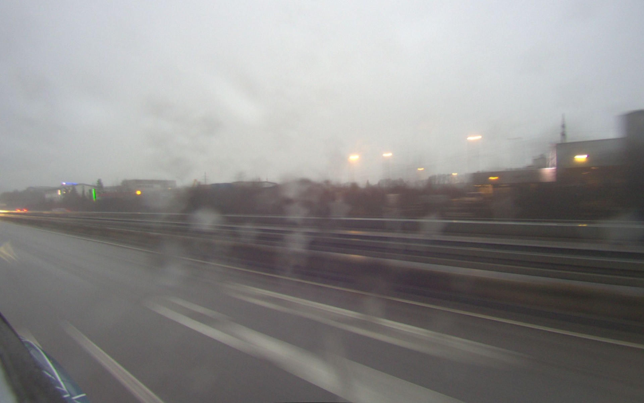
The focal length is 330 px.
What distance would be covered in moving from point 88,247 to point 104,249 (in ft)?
3.93

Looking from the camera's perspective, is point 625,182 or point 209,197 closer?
point 625,182

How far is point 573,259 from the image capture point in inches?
179

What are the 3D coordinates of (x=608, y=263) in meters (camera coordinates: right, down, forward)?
(3.75, 0.78, 4.29)

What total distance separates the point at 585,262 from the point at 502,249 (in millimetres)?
1318

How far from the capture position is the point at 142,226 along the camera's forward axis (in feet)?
45.1

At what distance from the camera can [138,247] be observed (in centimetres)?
1262

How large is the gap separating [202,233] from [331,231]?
4.80 m

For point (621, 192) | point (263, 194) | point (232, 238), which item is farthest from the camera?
point (263, 194)

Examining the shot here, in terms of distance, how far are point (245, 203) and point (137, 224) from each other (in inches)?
731

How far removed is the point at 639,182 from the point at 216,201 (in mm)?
33451

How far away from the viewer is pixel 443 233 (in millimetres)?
5892

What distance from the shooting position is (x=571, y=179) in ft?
55.5

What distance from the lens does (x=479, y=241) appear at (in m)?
5.90

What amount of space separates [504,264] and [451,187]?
664 inches

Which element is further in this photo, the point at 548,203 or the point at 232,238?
the point at 548,203

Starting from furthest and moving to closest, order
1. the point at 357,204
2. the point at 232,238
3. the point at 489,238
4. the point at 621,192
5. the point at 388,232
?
the point at 357,204, the point at 621,192, the point at 232,238, the point at 388,232, the point at 489,238

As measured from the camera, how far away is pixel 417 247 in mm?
6048

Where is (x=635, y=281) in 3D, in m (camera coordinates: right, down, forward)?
(3.88, 0.96, 4.08)

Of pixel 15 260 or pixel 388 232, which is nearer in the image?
pixel 388 232

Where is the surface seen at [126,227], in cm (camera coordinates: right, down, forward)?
(-856, 119, 1505)

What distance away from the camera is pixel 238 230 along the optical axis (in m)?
10.5

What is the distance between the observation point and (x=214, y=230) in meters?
10.3
